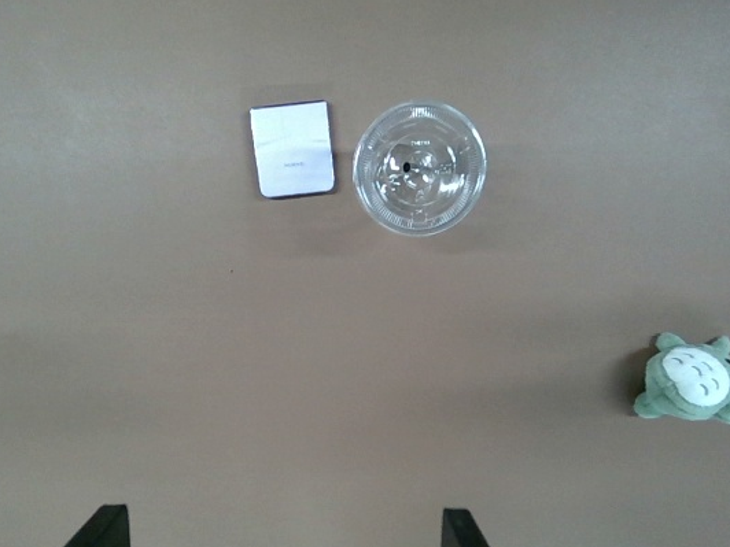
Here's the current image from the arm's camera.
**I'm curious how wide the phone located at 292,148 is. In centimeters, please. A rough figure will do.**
approximately 8 cm

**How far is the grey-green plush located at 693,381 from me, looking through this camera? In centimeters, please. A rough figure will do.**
approximately 51 cm

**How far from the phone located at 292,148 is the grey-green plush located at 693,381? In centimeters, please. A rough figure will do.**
approximately 45 cm

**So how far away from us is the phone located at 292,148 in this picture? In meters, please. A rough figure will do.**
approximately 0.52 m

